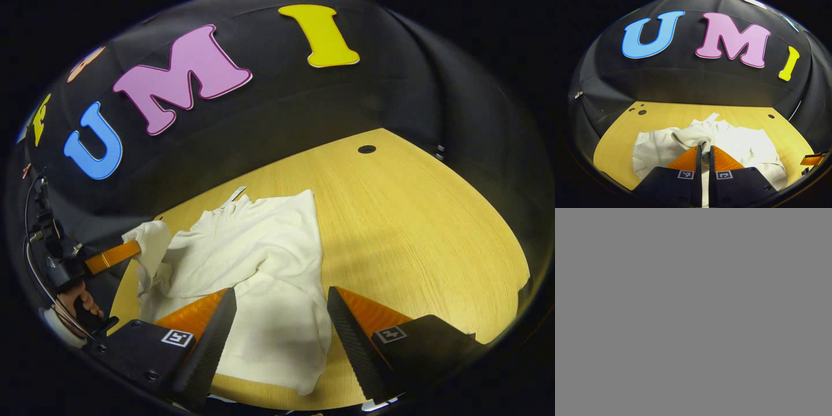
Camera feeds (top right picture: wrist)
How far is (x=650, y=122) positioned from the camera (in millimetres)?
431

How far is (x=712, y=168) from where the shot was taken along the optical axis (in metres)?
0.072

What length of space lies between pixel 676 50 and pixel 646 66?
0.185m

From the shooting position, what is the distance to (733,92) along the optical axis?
498 mm

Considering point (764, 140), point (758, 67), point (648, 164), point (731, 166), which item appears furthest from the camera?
point (758, 67)

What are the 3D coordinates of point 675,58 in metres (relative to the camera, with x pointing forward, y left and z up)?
(0.387, 0.091, 0.242)

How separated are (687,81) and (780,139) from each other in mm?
600

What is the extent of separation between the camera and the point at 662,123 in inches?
17.01

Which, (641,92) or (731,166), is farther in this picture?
(641,92)

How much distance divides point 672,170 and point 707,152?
0.069 metres

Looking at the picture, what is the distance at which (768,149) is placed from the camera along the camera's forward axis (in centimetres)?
23.3

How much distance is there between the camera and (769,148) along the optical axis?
0.785ft

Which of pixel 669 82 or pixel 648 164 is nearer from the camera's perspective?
pixel 648 164

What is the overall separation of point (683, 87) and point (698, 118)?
0.204 metres

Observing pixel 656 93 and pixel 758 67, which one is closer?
pixel 758 67

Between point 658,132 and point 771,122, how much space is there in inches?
23.88

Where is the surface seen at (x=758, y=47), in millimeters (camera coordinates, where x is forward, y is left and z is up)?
(286, -303, 322)

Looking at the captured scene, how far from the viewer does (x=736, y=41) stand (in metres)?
0.294

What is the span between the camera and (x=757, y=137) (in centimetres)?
30.5

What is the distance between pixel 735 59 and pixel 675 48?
29.1cm

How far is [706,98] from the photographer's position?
1.808ft

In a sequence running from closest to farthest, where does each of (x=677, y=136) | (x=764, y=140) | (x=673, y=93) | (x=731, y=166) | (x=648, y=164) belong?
(x=731, y=166), (x=677, y=136), (x=648, y=164), (x=764, y=140), (x=673, y=93)

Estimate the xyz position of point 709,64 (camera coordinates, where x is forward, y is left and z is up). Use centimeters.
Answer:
(39.7, -7.2, 21.6)
